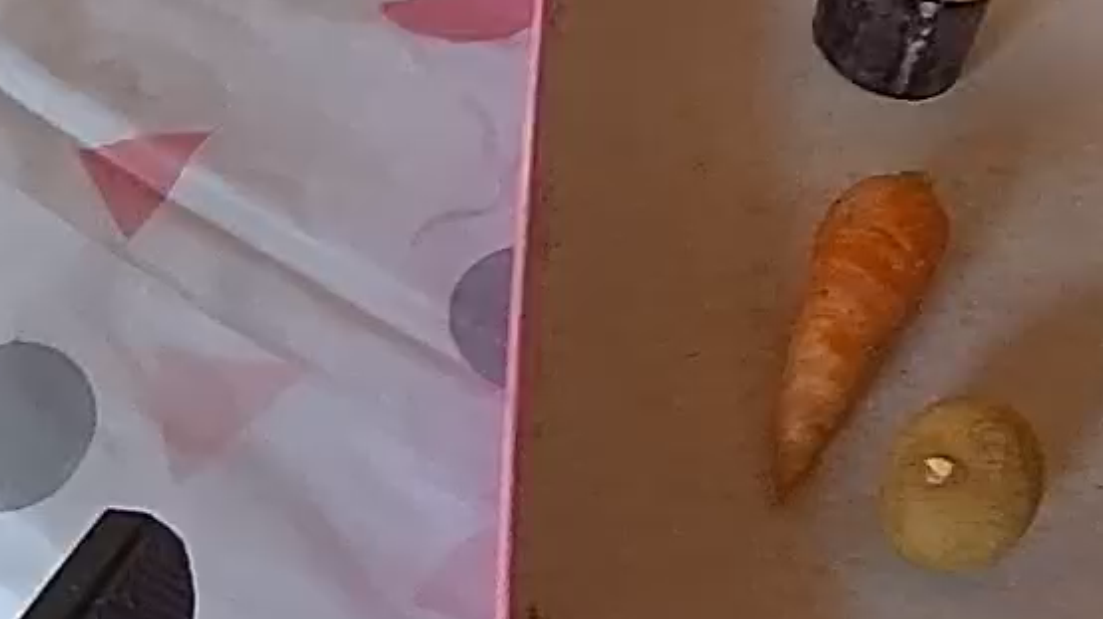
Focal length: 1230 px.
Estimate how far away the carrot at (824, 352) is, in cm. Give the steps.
Real size ≈ 5.5 cm
Edges: (775, 452), (914, 174)
Apparent size = √((914 - 775)² + (452 - 174)²) = 311 px
Depth = focal length × real size / apparent size = 1230 × 5.5 / 311 = 21.8 cm
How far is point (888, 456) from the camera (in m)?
0.19
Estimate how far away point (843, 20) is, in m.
0.25
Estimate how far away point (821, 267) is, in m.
0.21
